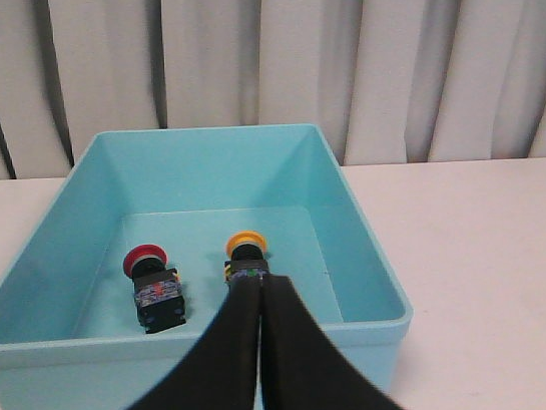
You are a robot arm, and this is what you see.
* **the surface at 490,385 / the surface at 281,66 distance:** 41 cm
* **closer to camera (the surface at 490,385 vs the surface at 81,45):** the surface at 490,385
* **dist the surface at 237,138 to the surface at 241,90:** 13 cm
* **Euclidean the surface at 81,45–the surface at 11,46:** 8 cm
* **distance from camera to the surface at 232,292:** 10 cm
